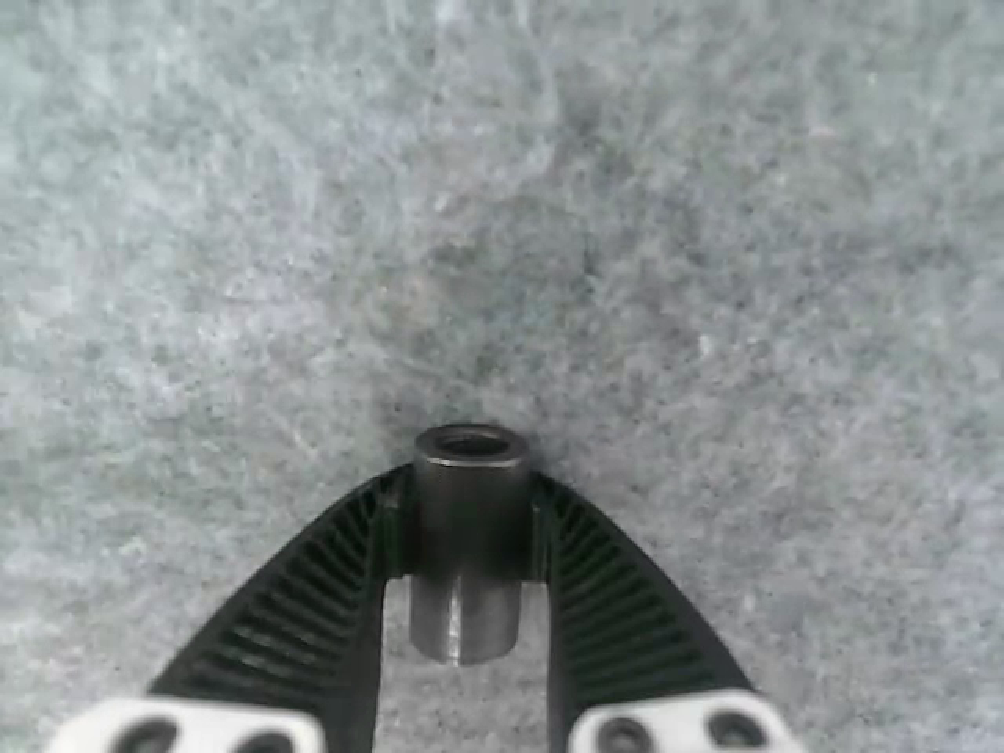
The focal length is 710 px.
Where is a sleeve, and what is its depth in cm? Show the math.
Location: (468, 549)
Opposite edges: (468, 664), (472, 424)
Span in pixels = √((472 − 468)² + (664 − 424)²) = 240 px
True span ≈ 3.8 cm
Distance from the camera = focal length × true span ÷ span in pixels = 710 × 3.8 ÷ 240 = 11.2 cm
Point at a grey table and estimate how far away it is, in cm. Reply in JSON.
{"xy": [753, 236], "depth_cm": 10.8}
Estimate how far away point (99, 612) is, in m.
0.13
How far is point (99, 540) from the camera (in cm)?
12.6
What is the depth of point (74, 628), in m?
0.13
